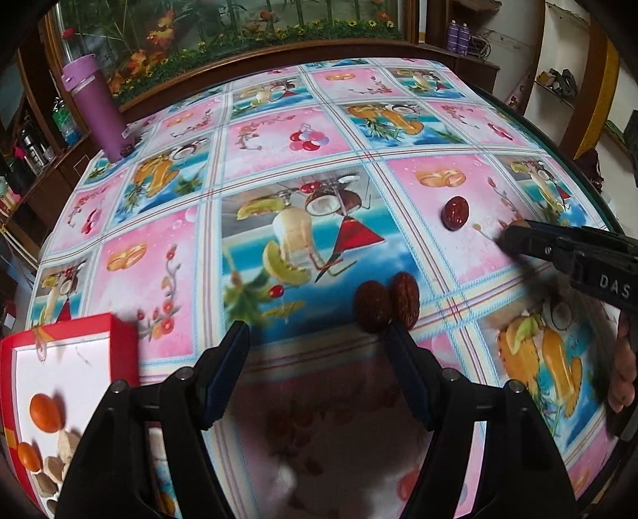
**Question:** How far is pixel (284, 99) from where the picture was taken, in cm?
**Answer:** ~29.6 centimetres

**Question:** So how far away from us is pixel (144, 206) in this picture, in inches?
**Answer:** ~7.7 inches

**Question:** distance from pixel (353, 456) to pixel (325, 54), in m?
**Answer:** ~1.252 metres

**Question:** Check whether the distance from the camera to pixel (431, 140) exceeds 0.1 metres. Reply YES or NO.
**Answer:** YES

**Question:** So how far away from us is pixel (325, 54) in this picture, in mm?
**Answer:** ~804 millimetres

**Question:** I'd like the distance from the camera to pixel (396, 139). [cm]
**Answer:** ~21.4 centimetres

